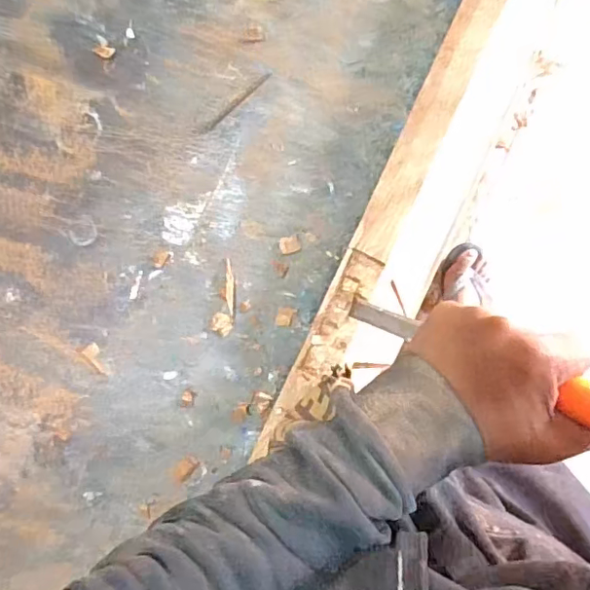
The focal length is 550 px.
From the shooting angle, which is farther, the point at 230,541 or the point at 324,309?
the point at 324,309

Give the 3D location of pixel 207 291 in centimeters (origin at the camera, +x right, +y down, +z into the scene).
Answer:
(-7.7, -0.3, 48.7)

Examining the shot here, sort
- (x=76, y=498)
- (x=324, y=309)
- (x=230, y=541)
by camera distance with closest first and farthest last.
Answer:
(x=230, y=541)
(x=324, y=309)
(x=76, y=498)

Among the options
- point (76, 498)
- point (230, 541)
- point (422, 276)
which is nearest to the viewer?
point (230, 541)

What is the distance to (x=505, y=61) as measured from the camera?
1.250 meters

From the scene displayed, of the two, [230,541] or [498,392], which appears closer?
[230,541]

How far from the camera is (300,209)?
480 millimetres

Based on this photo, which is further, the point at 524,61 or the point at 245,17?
the point at 524,61

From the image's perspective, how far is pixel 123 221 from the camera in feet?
1.632

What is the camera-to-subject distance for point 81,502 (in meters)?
0.486

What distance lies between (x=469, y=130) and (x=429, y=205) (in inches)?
9.92

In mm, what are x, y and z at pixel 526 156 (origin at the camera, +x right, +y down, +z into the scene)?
(555, -333, 1325)

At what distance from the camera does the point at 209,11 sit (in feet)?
1.654

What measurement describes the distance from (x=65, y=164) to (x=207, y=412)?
10.30 inches

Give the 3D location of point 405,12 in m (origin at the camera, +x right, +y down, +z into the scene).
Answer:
(0.097, -0.248, 0.485)

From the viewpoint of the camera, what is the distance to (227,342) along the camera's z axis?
1.579 feet

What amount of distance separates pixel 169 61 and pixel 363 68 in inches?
6.94

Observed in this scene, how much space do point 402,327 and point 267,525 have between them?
17.8 centimetres

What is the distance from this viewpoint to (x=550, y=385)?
0.299 m

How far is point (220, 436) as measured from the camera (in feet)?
1.561

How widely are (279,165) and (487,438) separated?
11.20 inches

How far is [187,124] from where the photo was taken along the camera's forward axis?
49.7cm

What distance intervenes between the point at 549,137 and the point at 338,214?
104.6 cm
